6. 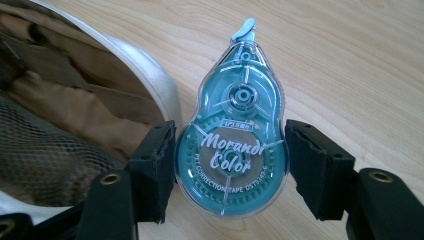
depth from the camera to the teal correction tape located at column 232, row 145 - 82 mm
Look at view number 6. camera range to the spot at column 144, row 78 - 113 mm
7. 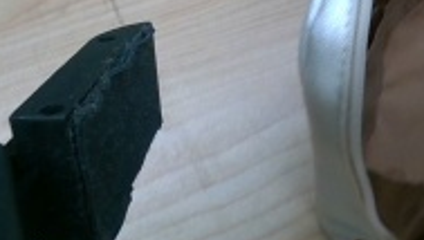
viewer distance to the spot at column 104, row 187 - 87 mm
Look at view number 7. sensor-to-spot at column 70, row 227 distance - 84 mm
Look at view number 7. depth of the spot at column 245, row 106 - 215 mm
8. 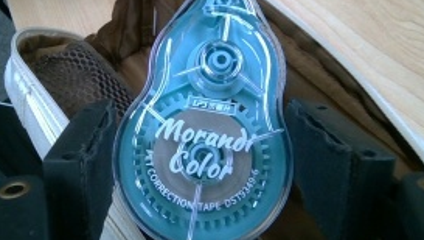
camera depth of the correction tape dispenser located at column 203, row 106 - 84 mm
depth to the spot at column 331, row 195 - 78 mm
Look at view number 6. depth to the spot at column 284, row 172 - 84 mm
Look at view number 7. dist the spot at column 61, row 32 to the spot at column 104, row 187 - 166 mm
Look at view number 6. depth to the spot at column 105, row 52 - 150 mm
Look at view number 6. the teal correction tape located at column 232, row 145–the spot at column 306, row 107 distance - 163 mm
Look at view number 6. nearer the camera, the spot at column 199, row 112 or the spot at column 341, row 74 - the spot at column 199, row 112
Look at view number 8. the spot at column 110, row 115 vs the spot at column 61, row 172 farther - the spot at column 110, row 115
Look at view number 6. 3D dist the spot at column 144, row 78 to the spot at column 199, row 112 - 45 mm
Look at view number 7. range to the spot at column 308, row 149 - 205 mm
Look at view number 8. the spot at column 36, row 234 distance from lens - 52 mm
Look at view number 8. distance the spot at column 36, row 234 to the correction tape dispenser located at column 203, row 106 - 46 mm
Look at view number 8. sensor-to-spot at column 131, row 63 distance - 247 mm
